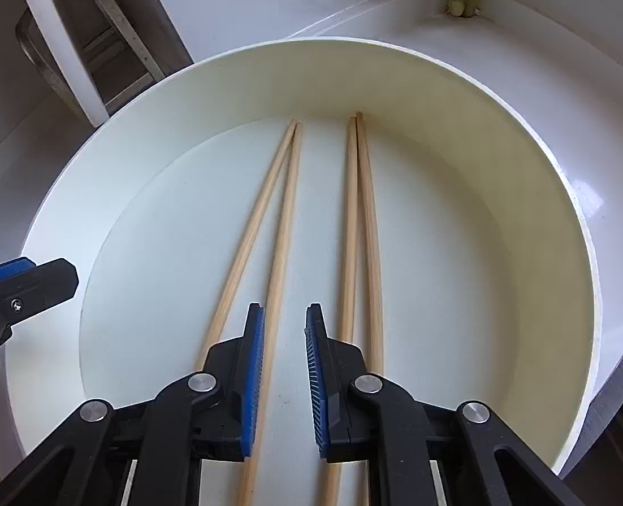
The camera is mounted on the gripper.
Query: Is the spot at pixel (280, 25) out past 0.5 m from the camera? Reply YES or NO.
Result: NO
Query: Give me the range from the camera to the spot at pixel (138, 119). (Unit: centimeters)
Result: That's 19.8 cm.
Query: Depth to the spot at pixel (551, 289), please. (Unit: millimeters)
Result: Roughly 123 mm from the viewpoint.
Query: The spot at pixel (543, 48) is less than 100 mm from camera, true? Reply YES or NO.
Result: NO
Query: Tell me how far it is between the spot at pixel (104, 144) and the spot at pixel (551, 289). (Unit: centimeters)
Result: I get 26.3 cm.
